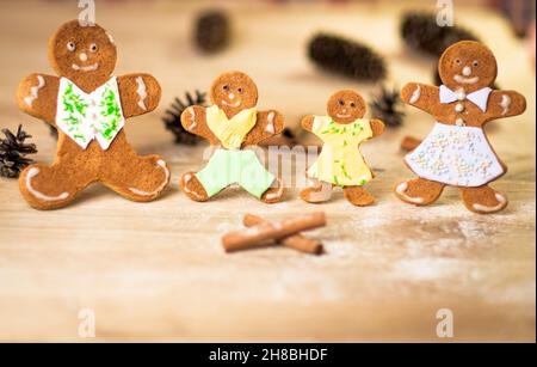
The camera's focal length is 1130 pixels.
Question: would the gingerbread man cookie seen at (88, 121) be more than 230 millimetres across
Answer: No.

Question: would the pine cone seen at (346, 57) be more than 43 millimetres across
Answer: No.

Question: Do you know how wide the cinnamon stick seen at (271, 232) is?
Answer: About 11 millimetres across.

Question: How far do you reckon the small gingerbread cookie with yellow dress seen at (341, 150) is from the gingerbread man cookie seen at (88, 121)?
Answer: Looks like 174 millimetres.

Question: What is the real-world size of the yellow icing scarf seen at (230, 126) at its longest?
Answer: It's about 31 millimetres long.

